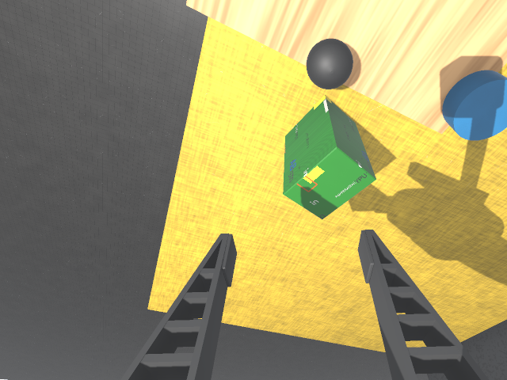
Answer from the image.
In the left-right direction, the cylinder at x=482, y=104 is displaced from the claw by seventeen centimetres right.
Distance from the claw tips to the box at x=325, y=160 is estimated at nine centimetres.
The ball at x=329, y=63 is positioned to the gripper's right.
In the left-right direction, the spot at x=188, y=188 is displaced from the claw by thirteen centimetres left.
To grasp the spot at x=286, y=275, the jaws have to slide left.
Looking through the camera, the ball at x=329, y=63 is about twenty-two centimetres away.
